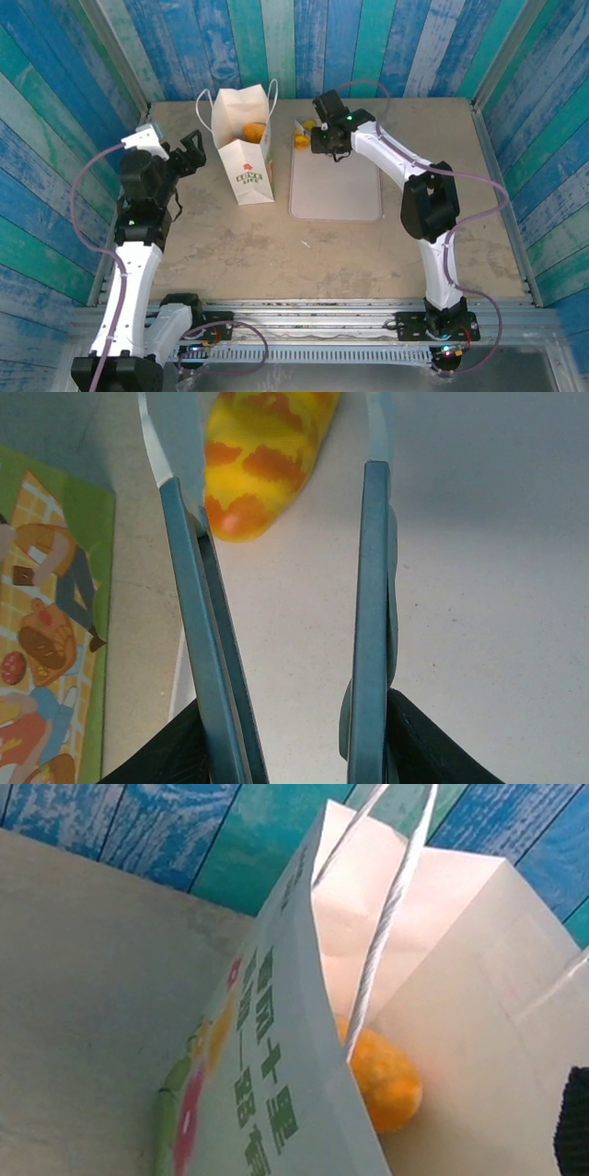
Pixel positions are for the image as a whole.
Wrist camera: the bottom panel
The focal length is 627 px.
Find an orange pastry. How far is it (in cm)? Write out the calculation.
Location: (383, 1083)
Edges: (369, 1030), (404, 1124)
Size in the image = √((404 - 369)² + (1124 - 1030)²) = 100 px
Real size ≈ 5.4 cm
Distance from the camera = focal length · real size / size in the image = 627 · 5.4 / 100 = 33.9 cm
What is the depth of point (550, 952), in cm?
30.0
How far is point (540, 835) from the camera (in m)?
0.61
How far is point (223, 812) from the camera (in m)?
0.59
